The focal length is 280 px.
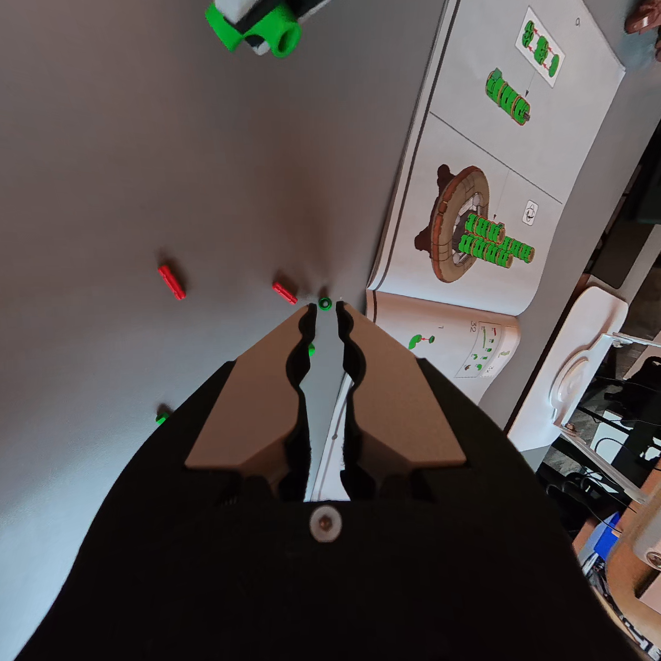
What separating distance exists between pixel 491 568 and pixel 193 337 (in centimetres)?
13.5

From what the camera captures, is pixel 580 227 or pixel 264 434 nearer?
pixel 264 434

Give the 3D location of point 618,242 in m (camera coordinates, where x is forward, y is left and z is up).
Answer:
(0.302, -0.313, 0.095)

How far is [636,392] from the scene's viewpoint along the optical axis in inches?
73.00

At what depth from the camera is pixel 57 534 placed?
138 millimetres

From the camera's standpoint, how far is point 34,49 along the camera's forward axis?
85 millimetres

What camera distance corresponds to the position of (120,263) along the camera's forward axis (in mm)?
113

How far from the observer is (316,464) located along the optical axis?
0.209 m

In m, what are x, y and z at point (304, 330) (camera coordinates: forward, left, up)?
(0.117, 0.011, 0.000)

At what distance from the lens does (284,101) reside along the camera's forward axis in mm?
119

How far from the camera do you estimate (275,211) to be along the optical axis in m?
0.133

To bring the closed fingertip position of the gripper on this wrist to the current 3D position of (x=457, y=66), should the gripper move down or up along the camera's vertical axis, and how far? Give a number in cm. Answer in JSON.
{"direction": "up", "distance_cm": 12.8}

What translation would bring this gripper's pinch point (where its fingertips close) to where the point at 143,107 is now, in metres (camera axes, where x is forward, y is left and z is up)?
(-0.053, 0.066, 0.067)

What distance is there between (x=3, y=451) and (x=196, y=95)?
0.541 ft

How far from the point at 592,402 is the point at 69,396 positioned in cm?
305.9

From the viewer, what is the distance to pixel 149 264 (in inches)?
4.63

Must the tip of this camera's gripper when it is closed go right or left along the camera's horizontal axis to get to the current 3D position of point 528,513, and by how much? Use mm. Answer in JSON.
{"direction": "right", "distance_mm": 41}

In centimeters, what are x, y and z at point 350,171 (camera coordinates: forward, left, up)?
(14.3, -1.1, 8.2)

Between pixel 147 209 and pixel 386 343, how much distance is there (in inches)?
4.25

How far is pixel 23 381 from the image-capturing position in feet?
0.366

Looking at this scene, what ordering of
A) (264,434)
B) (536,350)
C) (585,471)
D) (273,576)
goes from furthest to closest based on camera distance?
1. (585,471)
2. (536,350)
3. (264,434)
4. (273,576)

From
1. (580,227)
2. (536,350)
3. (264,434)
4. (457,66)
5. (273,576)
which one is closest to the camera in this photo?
(273,576)

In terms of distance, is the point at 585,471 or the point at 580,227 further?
the point at 585,471

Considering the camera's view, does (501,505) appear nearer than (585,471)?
Yes

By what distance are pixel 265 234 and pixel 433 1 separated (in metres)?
0.137

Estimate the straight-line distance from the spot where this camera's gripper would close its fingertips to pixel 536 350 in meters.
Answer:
0.276

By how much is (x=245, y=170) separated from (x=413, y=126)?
0.310 ft
